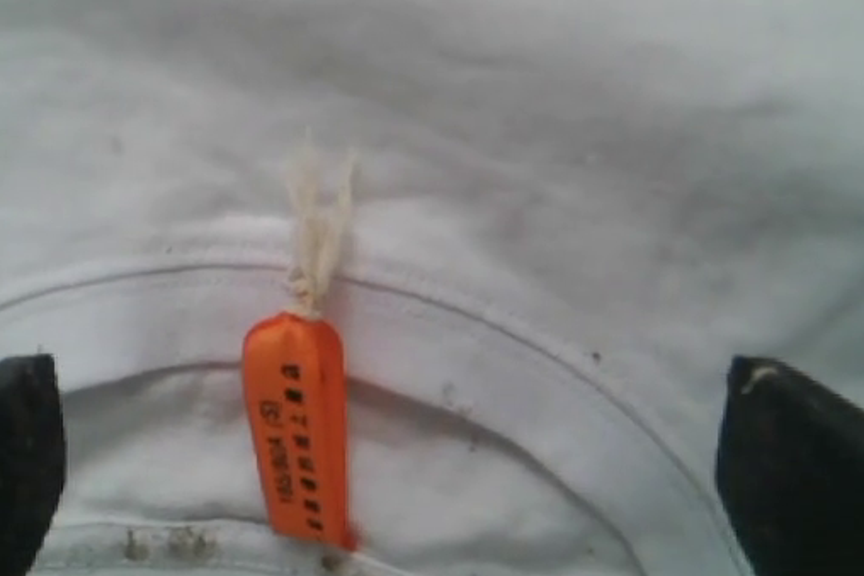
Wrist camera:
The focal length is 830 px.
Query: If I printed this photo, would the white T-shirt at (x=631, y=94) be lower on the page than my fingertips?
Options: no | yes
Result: no
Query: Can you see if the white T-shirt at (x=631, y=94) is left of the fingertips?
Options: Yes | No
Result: No
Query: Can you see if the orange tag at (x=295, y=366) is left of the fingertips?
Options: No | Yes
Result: Yes
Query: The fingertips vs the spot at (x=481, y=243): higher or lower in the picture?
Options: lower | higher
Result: lower
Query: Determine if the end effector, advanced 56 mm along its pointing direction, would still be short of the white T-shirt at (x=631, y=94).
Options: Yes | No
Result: No
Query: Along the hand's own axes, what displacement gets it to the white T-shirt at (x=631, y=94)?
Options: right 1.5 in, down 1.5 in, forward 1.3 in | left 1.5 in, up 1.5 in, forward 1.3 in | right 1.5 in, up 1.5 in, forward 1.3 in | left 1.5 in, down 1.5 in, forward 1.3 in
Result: right 1.5 in, up 1.5 in, forward 1.3 in
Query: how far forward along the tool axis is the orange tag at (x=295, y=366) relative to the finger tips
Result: 0.5 in
